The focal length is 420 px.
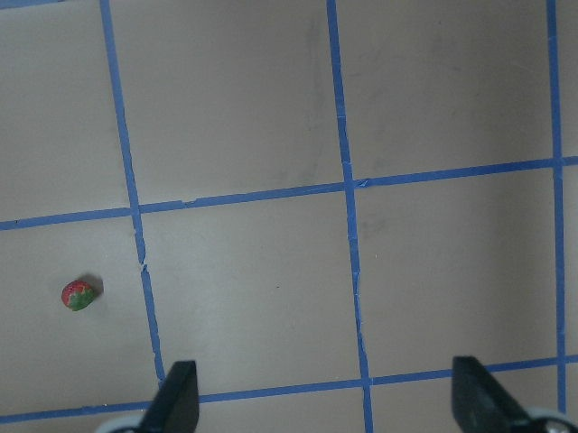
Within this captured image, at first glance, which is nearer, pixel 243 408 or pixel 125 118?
pixel 125 118

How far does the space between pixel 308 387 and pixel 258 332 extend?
91 millimetres

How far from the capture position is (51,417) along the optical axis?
1.664ft

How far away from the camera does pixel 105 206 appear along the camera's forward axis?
18.65 inches

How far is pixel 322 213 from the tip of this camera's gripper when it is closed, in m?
0.322

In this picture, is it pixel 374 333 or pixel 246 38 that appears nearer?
pixel 246 38

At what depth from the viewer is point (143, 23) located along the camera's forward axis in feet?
1.469

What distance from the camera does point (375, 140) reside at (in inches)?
18.28

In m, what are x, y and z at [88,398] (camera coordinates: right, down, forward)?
(-0.244, 0.218, 0.504)

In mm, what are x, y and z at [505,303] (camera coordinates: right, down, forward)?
(251, 100, 489)

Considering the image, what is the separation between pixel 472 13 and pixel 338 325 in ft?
1.230

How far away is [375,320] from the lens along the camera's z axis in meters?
0.492

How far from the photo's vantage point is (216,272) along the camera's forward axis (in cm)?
48.4

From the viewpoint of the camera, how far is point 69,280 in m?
0.485

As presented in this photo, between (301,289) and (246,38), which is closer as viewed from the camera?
(246,38)

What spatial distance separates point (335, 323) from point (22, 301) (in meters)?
0.368

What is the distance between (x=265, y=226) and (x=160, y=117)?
0.167 m

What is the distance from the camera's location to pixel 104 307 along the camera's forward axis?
489mm

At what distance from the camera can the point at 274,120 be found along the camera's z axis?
46.1cm

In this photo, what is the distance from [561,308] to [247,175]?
398 millimetres

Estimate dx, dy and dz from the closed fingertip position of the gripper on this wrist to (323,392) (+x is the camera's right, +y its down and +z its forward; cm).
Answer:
(2.8, 15.3, 34.3)

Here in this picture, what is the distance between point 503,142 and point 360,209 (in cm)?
17.4

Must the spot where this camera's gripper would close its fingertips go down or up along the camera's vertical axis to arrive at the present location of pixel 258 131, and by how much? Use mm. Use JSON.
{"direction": "up", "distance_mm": 154}

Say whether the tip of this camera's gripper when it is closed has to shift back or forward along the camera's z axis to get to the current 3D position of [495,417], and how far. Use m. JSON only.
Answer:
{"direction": "back", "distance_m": 0.046}

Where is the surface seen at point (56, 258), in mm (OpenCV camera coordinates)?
(-269, 47, 482)
